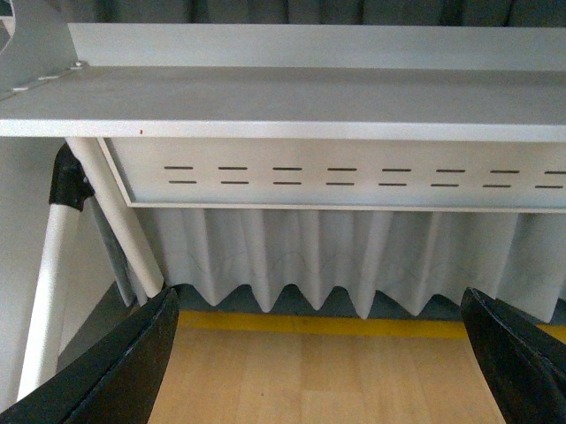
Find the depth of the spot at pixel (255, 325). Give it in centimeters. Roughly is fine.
About 81 cm
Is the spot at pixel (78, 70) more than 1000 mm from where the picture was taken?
No
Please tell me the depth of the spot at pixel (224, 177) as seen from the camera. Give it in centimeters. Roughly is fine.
About 60 cm
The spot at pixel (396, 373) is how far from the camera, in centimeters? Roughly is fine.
About 71 cm
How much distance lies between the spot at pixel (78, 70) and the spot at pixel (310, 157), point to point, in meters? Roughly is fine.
About 0.37 m
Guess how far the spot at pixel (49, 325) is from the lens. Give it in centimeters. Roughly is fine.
About 45 cm
